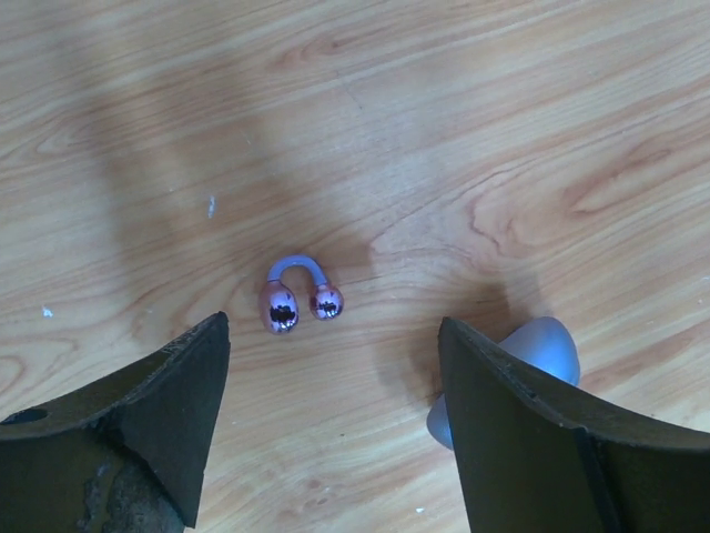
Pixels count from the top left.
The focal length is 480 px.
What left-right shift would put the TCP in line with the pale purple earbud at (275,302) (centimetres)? left 2
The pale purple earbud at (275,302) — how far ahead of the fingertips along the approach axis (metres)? 0.01
